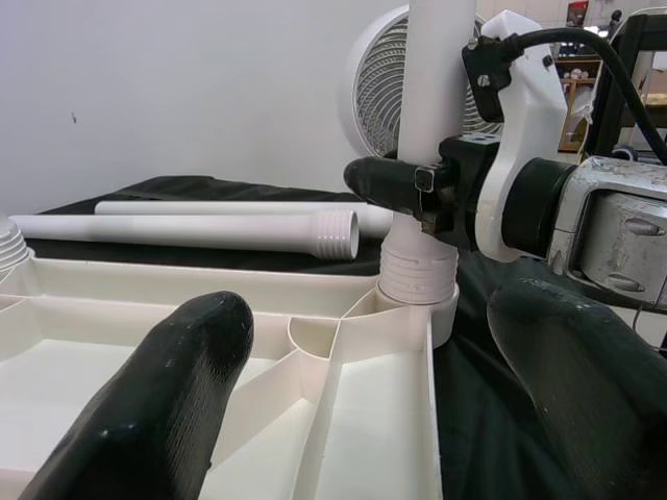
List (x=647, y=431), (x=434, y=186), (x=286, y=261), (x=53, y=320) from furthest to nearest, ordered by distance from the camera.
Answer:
(x=286, y=261) > (x=53, y=320) > (x=434, y=186) > (x=647, y=431)

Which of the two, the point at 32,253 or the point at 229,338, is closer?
the point at 229,338

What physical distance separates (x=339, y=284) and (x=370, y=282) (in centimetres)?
2.4

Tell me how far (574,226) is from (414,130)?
10.8 cm

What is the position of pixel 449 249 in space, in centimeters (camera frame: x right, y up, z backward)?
(7.6, 0.2, -28.0)

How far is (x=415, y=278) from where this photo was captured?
28.3 cm

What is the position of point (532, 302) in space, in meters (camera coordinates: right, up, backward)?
(0.041, -0.010, -0.087)

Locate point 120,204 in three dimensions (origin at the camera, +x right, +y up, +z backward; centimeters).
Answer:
(-26.2, 5.9, -50.7)

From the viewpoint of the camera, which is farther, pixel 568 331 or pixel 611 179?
pixel 611 179

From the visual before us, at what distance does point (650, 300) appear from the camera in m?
0.178

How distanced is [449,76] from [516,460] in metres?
0.206

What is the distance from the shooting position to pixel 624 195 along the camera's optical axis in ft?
0.590

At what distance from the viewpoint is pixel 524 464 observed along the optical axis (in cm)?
19.9

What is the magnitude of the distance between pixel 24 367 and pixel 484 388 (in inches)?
11.40

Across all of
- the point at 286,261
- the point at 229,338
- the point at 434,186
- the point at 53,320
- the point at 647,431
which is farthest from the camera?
the point at 286,261

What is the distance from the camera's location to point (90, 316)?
0.305m

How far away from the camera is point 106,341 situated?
29.1 centimetres

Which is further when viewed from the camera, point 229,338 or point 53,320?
point 53,320

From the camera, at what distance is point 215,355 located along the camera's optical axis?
0.259 feet

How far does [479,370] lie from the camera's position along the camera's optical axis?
0.846 ft

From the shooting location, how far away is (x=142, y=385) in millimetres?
62
